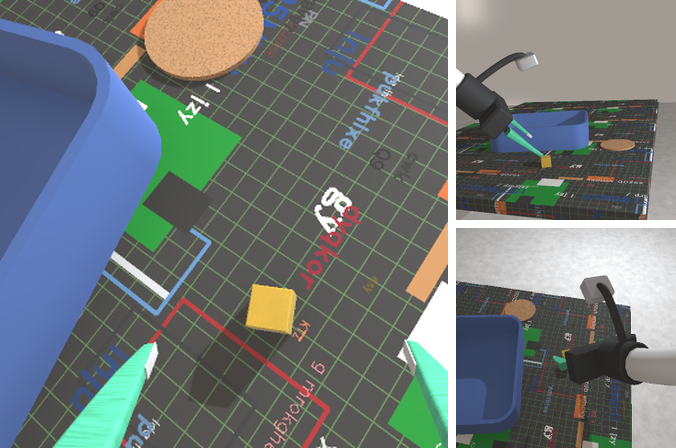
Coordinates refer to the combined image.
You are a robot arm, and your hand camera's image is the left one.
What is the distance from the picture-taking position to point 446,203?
0.724 ft

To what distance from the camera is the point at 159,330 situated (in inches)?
9.59

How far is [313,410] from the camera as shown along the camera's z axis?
0.207 meters

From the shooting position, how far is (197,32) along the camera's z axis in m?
0.305

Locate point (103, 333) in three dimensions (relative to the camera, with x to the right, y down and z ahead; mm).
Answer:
(-70, 66, 253)

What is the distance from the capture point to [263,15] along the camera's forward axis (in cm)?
30.1

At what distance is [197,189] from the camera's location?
26.7cm

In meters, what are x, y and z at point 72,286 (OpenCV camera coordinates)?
(-0.085, 0.036, 0.245)

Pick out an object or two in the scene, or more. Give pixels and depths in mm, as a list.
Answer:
- coaster (203, 29): 305 mm
- cube (272, 308): 207 mm

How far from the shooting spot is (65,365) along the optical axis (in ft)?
0.829

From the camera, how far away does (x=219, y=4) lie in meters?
0.309
